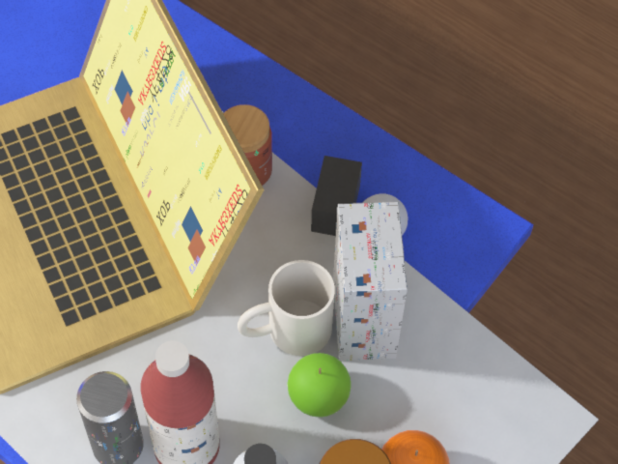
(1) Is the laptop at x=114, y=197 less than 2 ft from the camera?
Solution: nope
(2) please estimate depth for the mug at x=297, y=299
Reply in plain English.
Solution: 5.1 ft, roughly.
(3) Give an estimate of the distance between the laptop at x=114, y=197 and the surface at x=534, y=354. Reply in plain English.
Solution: I'd say 3.5 ft.
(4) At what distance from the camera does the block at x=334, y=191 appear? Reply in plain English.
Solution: The depth is 5.1 ft.
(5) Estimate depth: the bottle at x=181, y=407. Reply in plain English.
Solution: Approximately 4.3 ft.
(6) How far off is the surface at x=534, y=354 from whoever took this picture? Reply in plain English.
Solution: 8.0 ft.
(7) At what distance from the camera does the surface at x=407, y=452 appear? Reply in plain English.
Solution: Estimated at 4.6 ft.
